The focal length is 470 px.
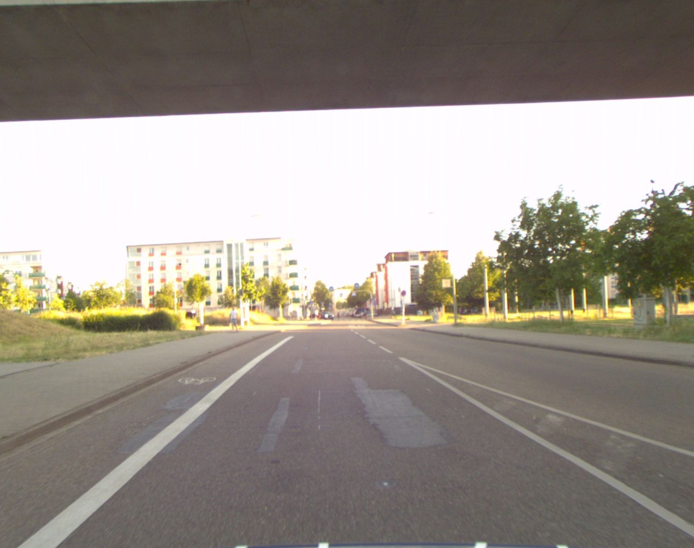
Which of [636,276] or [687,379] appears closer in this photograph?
[687,379]

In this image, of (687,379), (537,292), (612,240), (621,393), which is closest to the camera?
(621,393)

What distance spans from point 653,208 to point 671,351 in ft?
24.7

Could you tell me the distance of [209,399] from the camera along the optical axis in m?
8.17

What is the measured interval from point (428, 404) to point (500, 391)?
1.80m

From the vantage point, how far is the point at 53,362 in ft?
43.1

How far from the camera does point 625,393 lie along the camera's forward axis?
8388 millimetres

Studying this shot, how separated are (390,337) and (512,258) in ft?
27.8

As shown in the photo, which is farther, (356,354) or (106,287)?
(106,287)

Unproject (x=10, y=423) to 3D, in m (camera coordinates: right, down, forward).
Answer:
(-4.81, 2.13, 6.25)

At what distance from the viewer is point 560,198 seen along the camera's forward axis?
27.7m

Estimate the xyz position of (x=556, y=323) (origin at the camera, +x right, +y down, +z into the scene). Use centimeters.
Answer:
(1177, 291, 2686)

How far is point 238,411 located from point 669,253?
1743cm

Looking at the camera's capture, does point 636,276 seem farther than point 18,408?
Yes

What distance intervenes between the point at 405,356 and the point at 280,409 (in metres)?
7.96

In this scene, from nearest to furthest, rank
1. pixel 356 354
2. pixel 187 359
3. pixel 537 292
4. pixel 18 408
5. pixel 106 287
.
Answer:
1. pixel 18 408
2. pixel 187 359
3. pixel 356 354
4. pixel 537 292
5. pixel 106 287

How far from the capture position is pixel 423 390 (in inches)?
343

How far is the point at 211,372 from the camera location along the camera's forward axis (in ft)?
38.3

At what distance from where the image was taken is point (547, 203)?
25.8m

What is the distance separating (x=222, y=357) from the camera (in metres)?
15.4

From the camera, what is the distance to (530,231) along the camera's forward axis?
1081 inches

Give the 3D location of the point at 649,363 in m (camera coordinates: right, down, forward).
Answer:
(7.77, 2.35, 12.30)

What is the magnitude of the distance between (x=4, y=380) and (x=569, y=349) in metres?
16.1
